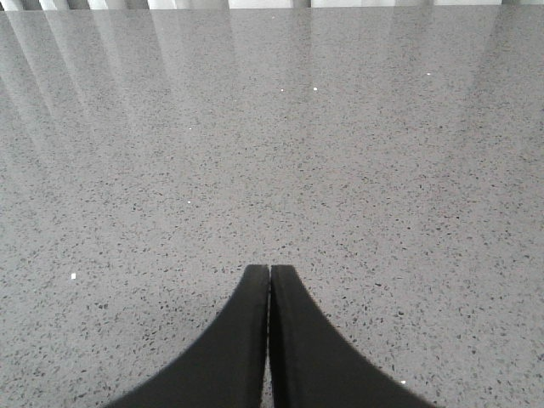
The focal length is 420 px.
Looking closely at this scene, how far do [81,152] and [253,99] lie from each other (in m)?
0.19

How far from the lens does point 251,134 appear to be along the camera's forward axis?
0.42 m

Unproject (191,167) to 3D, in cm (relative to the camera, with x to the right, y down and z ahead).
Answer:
(-7.2, -2.4, 38.7)

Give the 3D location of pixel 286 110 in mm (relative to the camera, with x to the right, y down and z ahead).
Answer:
(18, -89, 448)

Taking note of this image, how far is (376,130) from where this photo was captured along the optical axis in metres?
0.41

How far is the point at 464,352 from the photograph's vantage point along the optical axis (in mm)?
245

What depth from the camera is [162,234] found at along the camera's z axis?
1.074ft

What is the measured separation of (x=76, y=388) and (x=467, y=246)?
10.65 inches

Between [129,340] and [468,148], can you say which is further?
[468,148]

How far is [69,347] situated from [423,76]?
17.37 inches

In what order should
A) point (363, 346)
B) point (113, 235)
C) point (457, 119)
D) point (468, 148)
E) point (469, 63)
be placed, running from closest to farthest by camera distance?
point (363, 346)
point (113, 235)
point (468, 148)
point (457, 119)
point (469, 63)

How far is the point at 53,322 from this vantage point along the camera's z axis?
0.898 feet

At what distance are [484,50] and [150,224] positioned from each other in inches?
17.95

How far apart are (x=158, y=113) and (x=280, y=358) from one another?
41.1 cm

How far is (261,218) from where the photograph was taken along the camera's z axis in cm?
33.4

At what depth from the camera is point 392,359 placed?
244mm

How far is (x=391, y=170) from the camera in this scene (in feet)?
1.21

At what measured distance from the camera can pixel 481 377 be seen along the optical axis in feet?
0.77

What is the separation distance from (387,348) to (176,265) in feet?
0.50

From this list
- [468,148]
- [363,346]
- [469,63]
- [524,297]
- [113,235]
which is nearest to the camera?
[363,346]

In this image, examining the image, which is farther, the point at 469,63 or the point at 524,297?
the point at 469,63

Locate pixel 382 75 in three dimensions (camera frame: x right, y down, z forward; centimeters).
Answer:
(13.3, -13.9, 49.2)

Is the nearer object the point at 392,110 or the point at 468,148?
the point at 468,148
